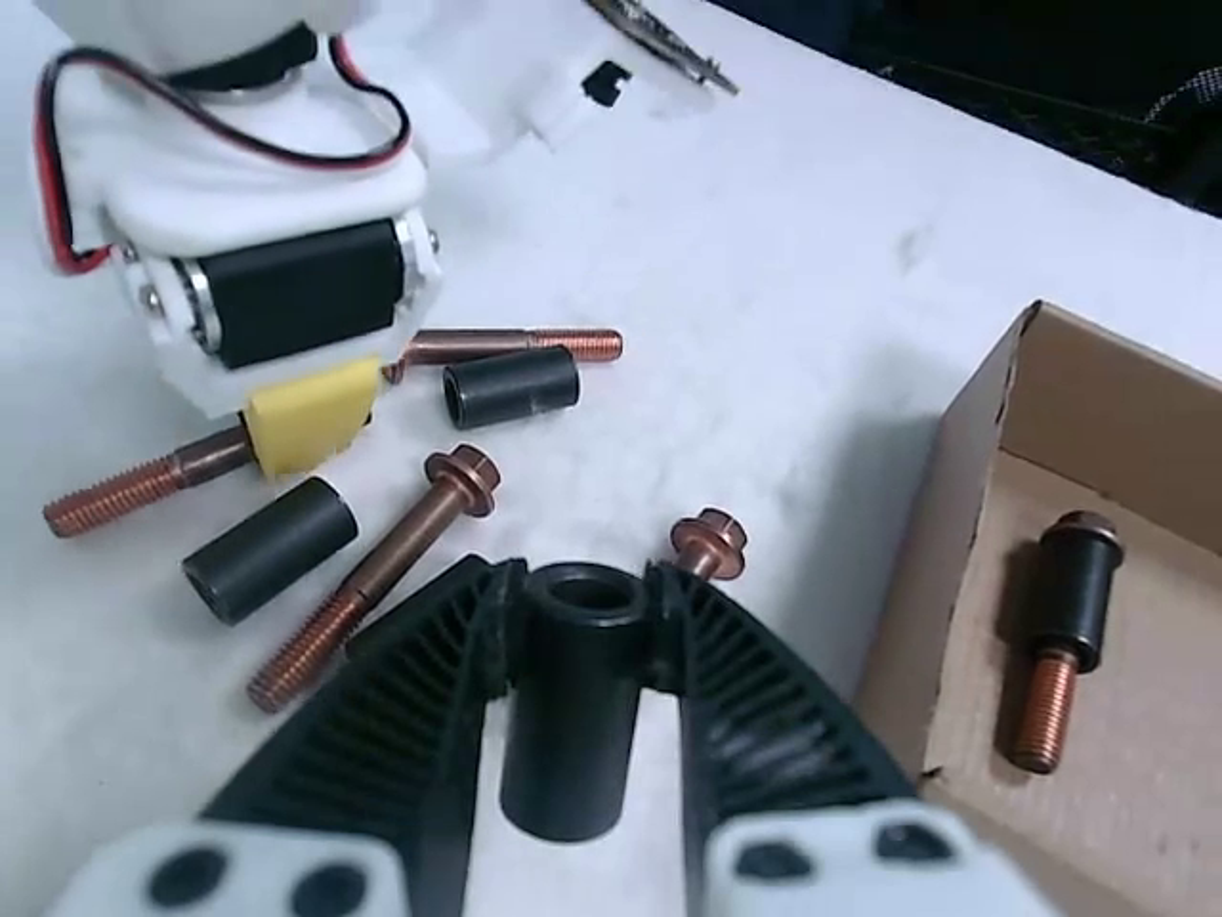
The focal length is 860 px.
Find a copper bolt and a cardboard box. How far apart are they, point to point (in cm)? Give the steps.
Copper bolt: at (464, 478), depth ≈ 21.1 cm
Cardboard box: at (1075, 419), depth ≈ 25.1 cm
Difference in the image plane ≈ 17.1 cm
Depth difference = 25.1 − 21.1 = 4.0 cm
Total distance = √(difference in the image plane² + depth difference²) = √(17.1² + 4.0²) = 17.6 cm
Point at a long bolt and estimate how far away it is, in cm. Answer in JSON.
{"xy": [455, 344], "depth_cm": 24.0}
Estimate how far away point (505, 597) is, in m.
0.12
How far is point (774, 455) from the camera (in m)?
0.25
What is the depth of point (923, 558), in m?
0.21
